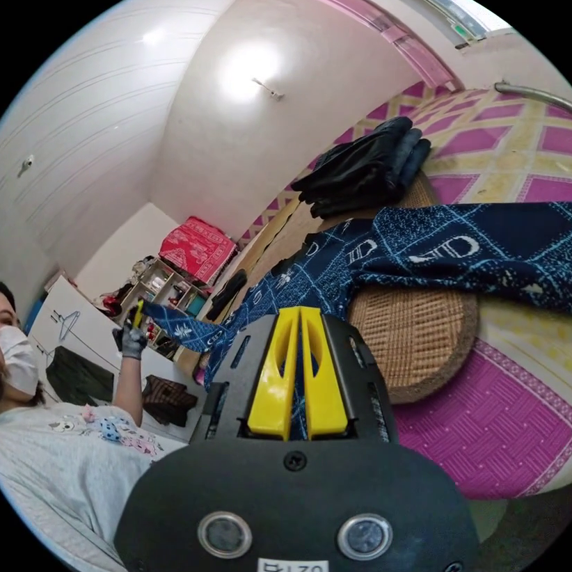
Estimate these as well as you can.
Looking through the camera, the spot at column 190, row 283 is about 3.03 m away.
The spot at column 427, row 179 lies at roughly 0.34 m from the camera.
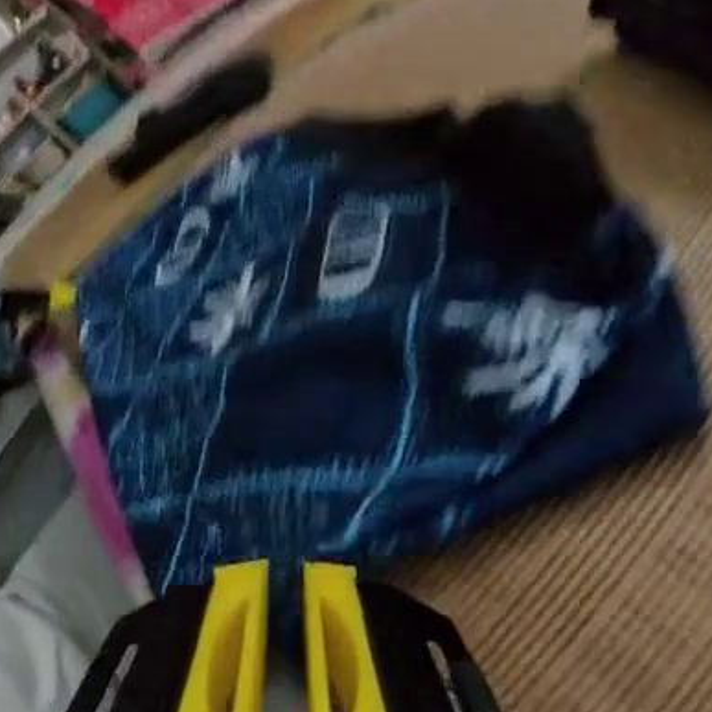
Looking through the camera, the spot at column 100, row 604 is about 0.47 m away.
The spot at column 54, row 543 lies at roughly 0.58 m from the camera.
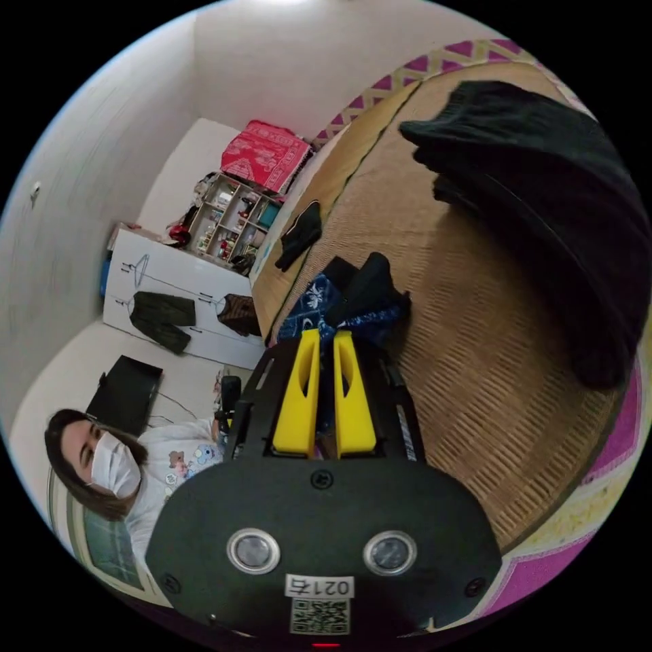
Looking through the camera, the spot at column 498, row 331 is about 0.18 m away.
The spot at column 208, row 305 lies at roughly 2.31 m from the camera.
